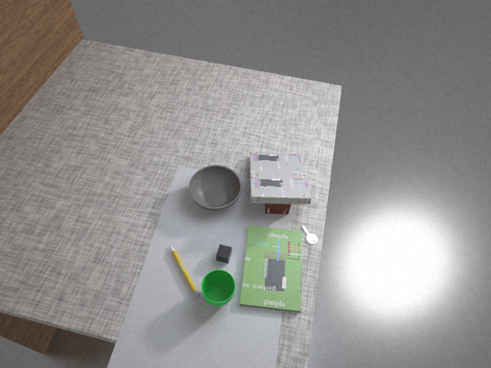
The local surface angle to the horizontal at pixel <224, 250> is 0°.
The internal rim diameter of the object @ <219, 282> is 6.4 cm.
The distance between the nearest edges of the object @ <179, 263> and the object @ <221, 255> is 6.7 cm.
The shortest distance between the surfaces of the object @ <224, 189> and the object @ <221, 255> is 8.0 cm.
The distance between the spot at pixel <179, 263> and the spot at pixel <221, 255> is 9.5 cm.
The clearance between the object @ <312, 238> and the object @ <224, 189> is 16.4 cm.
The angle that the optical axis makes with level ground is 55°.
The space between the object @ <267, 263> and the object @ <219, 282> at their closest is 1.8 cm.
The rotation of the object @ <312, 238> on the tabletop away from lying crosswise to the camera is 62°.
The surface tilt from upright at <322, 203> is 90°.
